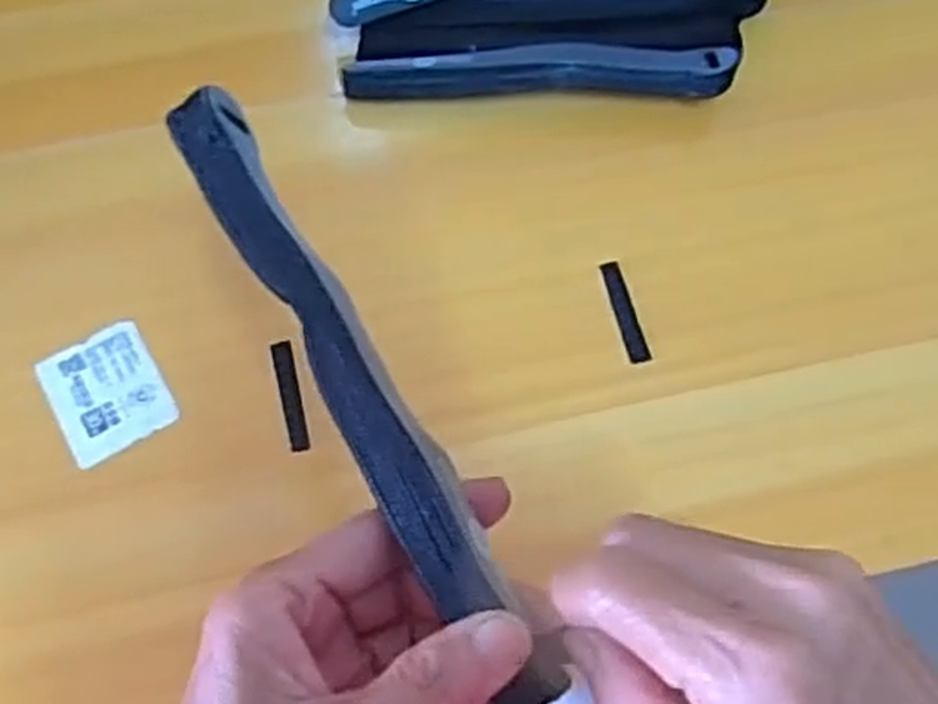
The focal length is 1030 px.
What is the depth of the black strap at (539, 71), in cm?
53.4
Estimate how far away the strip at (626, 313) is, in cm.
48.7
